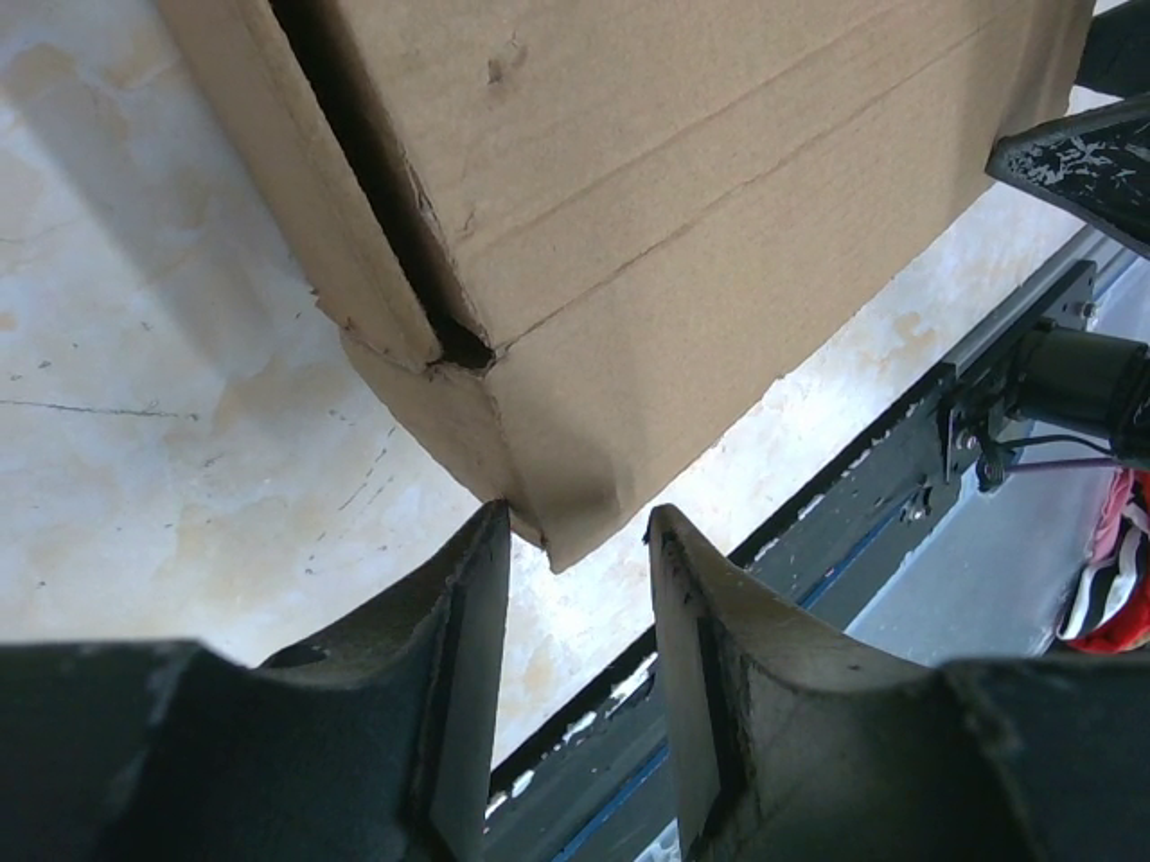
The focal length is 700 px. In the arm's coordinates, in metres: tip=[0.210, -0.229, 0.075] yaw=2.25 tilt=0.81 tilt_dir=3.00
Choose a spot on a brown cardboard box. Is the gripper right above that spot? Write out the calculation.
Brown cardboard box: at (577, 219)
Spot straight below the gripper: (588, 522)
Offset right in the picture ≈ -0.007 m
Offset up in the picture ≈ 0.063 m
Picture right, in the arm's axes = (cos(yaw), sin(yaw)) = (cos(2.25), sin(2.25)) = (-0.628, 0.778)
Picture up, in the arm's axes = (-sin(yaw), cos(yaw)) = (-0.778, -0.628)
Move = offset right × picture right + offset up × picture up = -0.007 × (-0.628, 0.778) + 0.063 × (-0.778, -0.628) = (-0.045, -0.045) m
Goal = tip + move = (0.210, -0.229) + (-0.045, -0.045) = (0.165, -0.274) m
Distance to move = √((-0.045)² + (-0.045)²) = 0.064 m
Lined up (within 0.02 m)? 0.064 ≥ 0.02, so no
